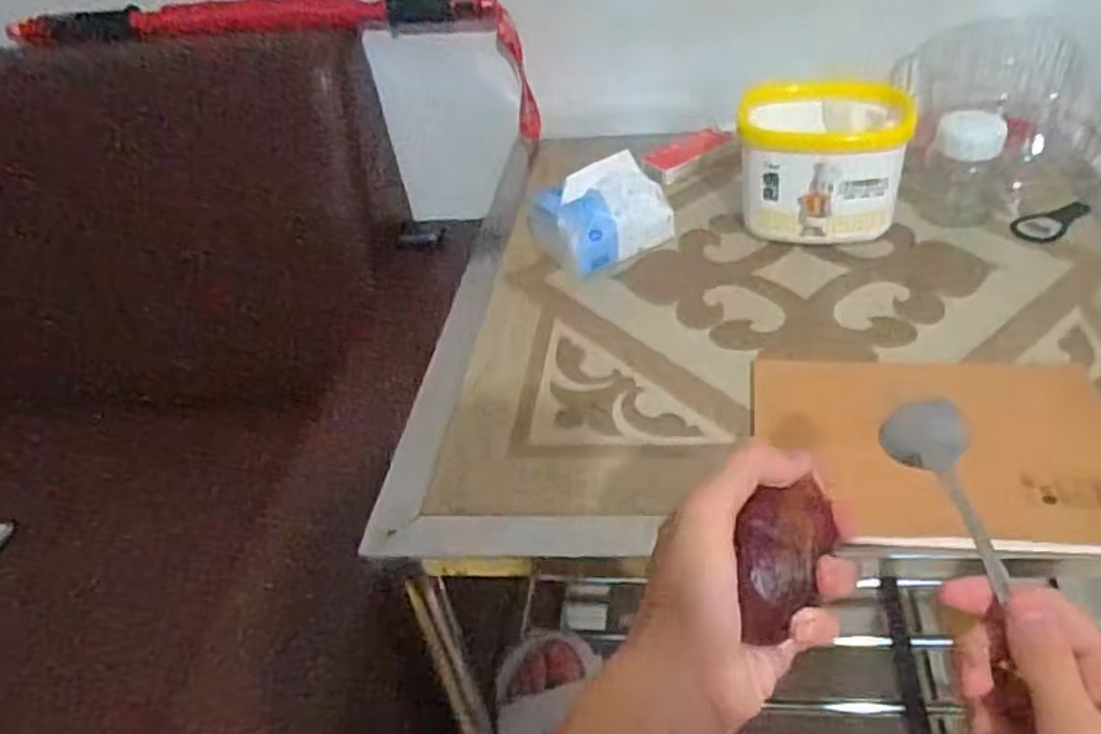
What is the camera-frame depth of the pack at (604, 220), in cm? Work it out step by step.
Opposite edges: (543, 245), (661, 187)
Actual size across the line of sight: about 12.9 cm
Apparent size = sqrt((661 - 543)^2 + (245 - 187)^2) = 131 px
Focal length: about 820 px
Distance from the camera = focal length * actual size / apparent size = 820 * 12.9 / 131 = 80.7 cm
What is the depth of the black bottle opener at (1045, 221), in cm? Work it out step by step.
Opposite edges: (1010, 232), (1091, 211)
Actual size across the line of sight: about 8.4 cm
Apparent size = sqrt((1091 - 1010)^2 + (232 - 211)^2) = 84 px
Distance from the camera = focal length * actual size / apparent size = 820 * 8.4 / 84 = 82.0 cm
